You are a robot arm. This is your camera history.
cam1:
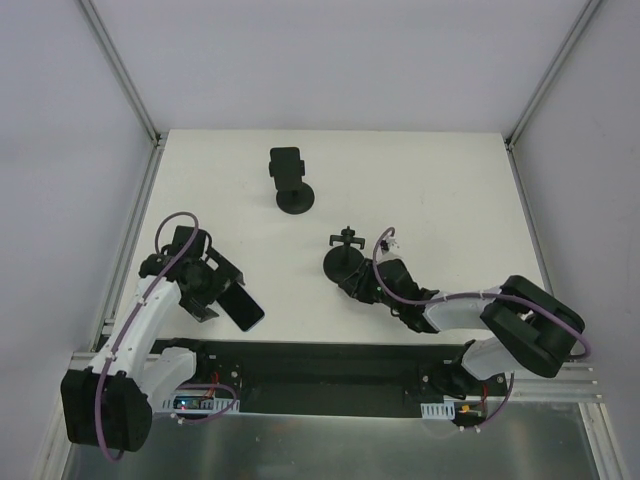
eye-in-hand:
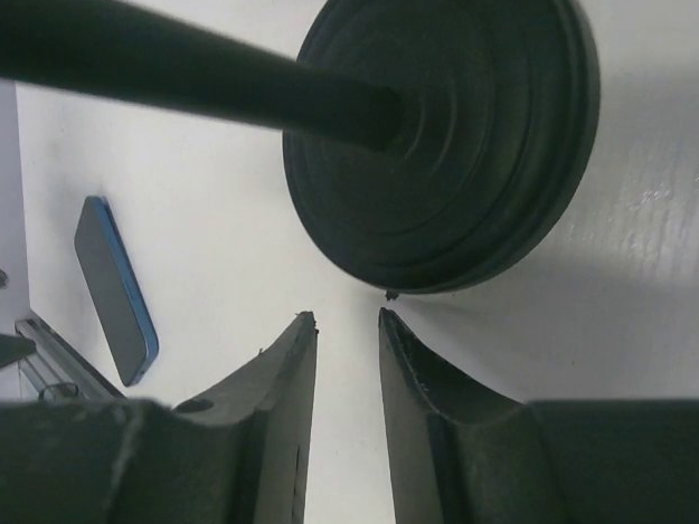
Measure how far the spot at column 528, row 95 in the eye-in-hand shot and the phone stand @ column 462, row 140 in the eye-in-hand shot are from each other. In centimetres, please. 1.9cm
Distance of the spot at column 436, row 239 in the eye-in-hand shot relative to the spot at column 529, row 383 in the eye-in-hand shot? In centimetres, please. 5.1cm
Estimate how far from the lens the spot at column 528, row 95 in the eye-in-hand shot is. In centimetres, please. 11.1cm
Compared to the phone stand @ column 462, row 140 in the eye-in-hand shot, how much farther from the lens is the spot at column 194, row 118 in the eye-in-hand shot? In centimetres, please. 12.9cm
